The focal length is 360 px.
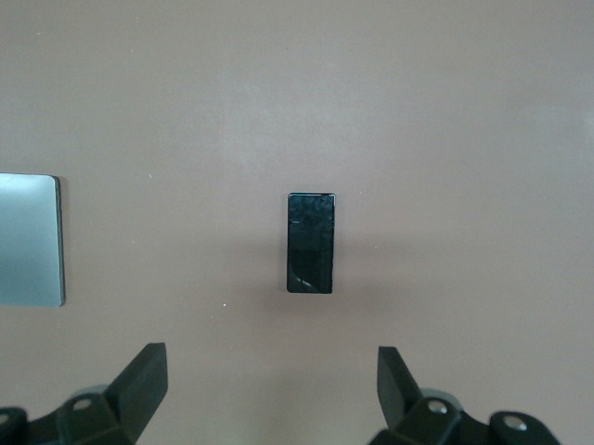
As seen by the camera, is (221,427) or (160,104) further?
(221,427)

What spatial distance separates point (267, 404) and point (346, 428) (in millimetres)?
140

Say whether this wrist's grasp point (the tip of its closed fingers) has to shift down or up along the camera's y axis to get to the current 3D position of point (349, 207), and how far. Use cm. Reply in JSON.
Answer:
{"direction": "up", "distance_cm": 8.6}

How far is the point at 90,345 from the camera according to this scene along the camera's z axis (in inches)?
23.23

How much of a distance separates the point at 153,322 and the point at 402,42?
580 millimetres

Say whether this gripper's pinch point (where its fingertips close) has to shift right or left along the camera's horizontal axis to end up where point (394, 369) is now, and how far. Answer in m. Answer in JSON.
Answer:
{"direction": "right", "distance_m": 0.044}

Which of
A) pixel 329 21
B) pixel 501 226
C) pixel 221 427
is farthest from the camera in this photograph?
pixel 221 427

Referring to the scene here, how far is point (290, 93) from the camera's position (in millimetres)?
533

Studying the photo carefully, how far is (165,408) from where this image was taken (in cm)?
60.4

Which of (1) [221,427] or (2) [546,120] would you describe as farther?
(1) [221,427]

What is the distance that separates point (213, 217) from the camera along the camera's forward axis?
0.56 m

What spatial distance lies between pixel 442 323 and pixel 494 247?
5.74 inches

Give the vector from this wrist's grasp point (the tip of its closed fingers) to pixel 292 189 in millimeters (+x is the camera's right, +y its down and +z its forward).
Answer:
(1, -113, 389)

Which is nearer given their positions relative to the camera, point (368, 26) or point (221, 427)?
point (368, 26)

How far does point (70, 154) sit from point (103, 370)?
35.7 cm

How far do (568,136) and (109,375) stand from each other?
824 mm

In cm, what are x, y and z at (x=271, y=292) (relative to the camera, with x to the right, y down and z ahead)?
(-4.5, 11.0, 57.5)

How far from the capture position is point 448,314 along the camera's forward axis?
1.885ft

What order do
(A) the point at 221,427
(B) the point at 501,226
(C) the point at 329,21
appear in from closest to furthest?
(C) the point at 329,21 < (B) the point at 501,226 < (A) the point at 221,427

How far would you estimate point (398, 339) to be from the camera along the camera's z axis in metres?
0.58

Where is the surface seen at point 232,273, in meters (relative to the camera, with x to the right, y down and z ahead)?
(-0.106, 0.078, 0.572)

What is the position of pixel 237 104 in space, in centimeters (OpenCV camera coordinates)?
(-9.3, -17.9, 53.6)

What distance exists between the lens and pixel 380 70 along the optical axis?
52.7 cm

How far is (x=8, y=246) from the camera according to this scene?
22.08 inches

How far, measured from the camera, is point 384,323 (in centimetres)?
57.8

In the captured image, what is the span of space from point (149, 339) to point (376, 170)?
17.95 inches

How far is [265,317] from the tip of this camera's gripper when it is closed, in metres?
0.43
